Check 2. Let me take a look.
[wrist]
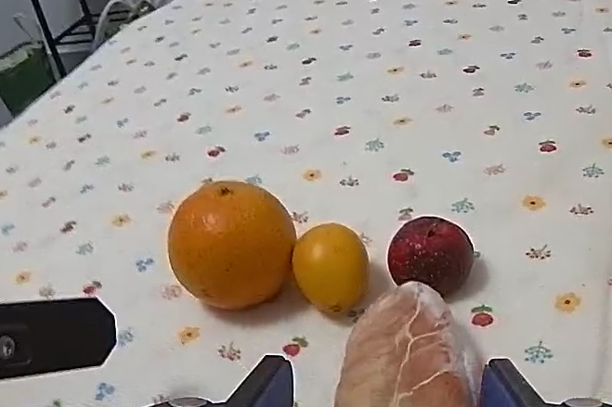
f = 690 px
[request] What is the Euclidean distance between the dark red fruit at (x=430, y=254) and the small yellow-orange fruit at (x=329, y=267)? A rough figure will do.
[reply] The straight-line distance between the dark red fruit at (x=430, y=254) and the small yellow-orange fruit at (x=329, y=267) is 30 mm.
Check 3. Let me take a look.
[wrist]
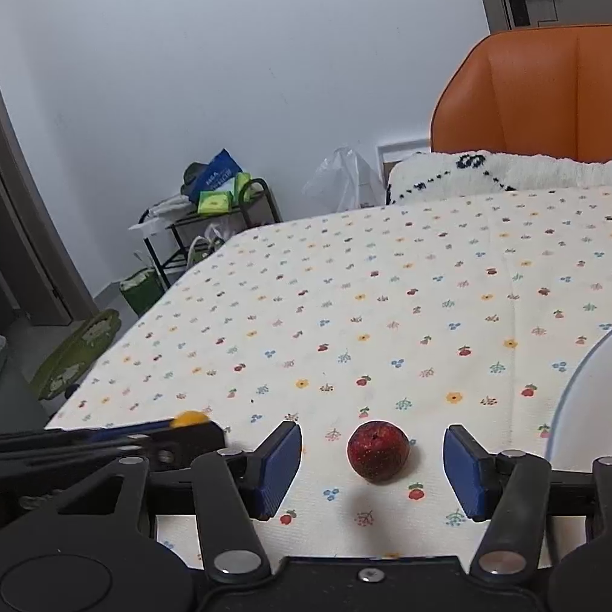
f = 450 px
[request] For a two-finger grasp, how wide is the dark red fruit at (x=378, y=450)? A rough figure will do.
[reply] The dark red fruit at (x=378, y=450) has a width of 27 mm.
